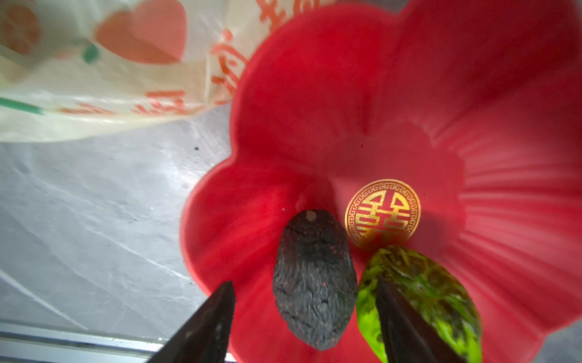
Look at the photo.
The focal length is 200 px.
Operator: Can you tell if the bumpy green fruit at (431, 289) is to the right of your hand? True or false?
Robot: True.
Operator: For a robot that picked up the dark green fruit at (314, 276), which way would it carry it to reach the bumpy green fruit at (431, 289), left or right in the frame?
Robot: right
